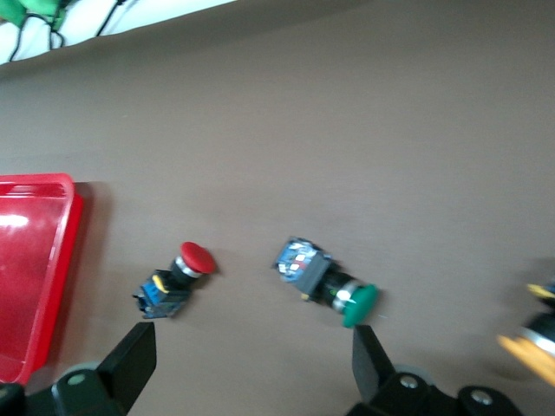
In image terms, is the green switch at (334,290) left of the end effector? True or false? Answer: false
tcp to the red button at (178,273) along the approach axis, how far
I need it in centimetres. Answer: 15.1 cm
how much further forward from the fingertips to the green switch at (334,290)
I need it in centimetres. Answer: 8.6 cm
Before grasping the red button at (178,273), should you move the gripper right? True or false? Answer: false
